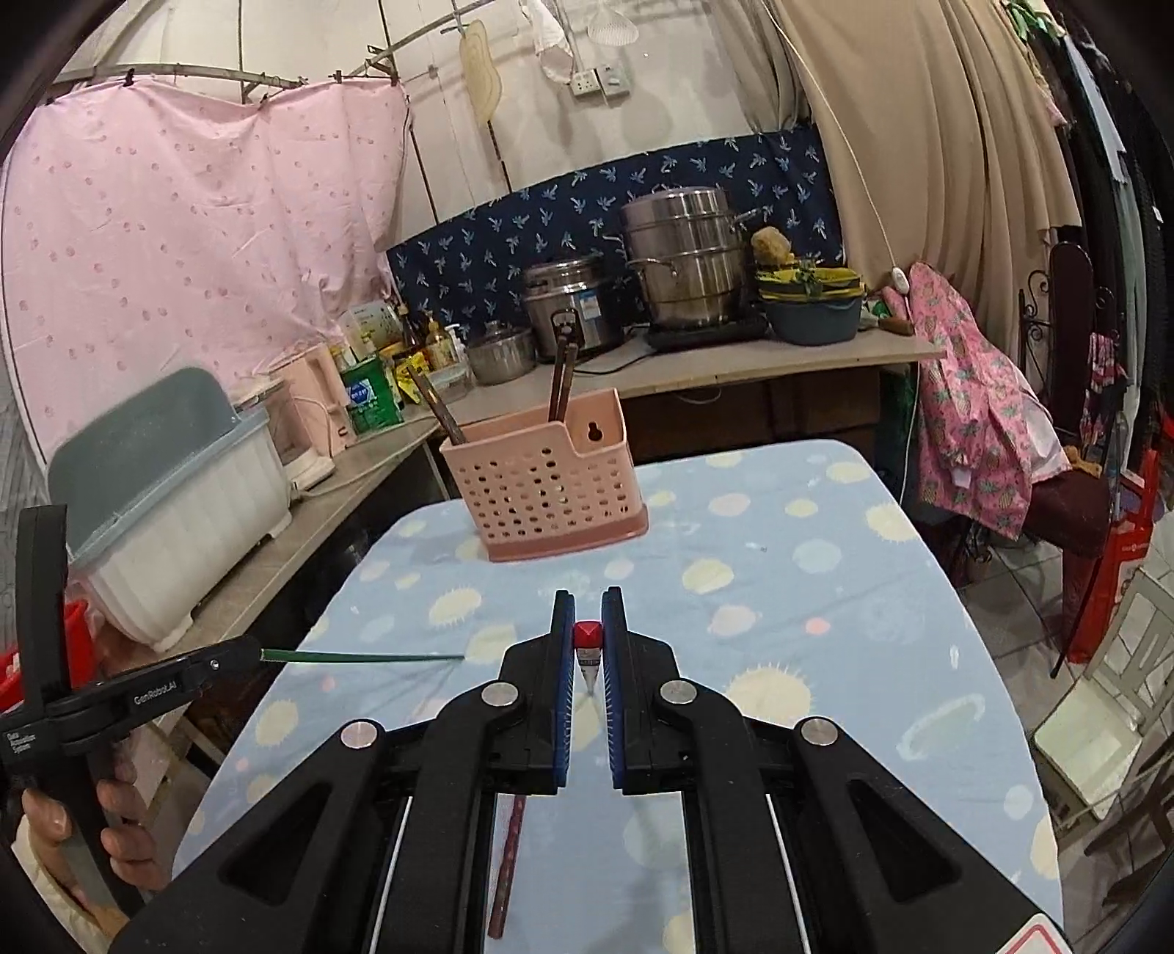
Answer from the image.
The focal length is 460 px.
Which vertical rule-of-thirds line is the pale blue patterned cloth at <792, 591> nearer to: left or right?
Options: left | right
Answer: right
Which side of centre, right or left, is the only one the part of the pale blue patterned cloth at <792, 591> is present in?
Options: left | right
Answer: right
